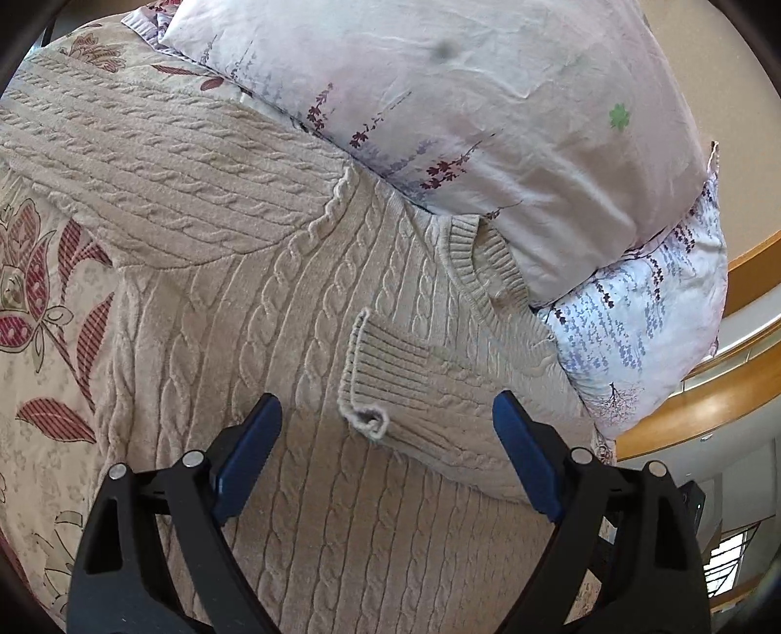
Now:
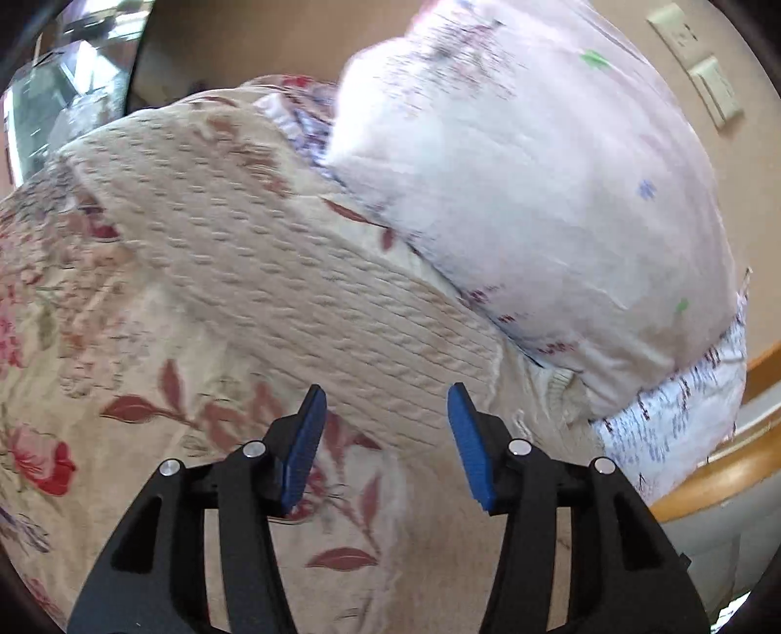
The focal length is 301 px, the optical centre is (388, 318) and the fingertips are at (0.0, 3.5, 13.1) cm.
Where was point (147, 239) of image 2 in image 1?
out of view
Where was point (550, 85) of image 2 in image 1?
out of view
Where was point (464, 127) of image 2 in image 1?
out of view
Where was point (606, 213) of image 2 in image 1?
out of view
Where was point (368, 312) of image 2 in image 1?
[150, 129]
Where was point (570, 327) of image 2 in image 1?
[445, 131]
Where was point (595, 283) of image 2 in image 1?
[462, 59]
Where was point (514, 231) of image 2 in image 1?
[326, 20]
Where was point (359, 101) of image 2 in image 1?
out of view
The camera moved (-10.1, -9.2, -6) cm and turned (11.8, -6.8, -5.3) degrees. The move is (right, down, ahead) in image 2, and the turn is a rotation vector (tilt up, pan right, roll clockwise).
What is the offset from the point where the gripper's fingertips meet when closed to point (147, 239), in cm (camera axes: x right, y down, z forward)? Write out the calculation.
Match in image 1: out of view, so can't triangulate
Estimated depth ≈ 12.4 cm
Right of the camera ≈ -13.6 cm
Down from the camera ≈ -4.4 cm
From the fingertips = (right, down, depth) - fingertips = (-13.6, -4.4, 12.4) - (0.0, 3.5, 13.1) = (-13.6, -7.9, -0.7) cm
Would closing now pinch that exact spot? no
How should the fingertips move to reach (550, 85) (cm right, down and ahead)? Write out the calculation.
Match in image 1: out of view, so can't triangulate
Estimated depth ≈ 15.4 cm
Right of the camera ≈ 12.6 cm
Down from the camera ≈ -18.1 cm
From the fingertips = (right, down, depth) - fingertips = (12.6, -18.1, 15.4) - (0.0, 3.5, 13.1) = (12.6, -21.6, 2.3) cm
Would closing now pinch that exact spot? no
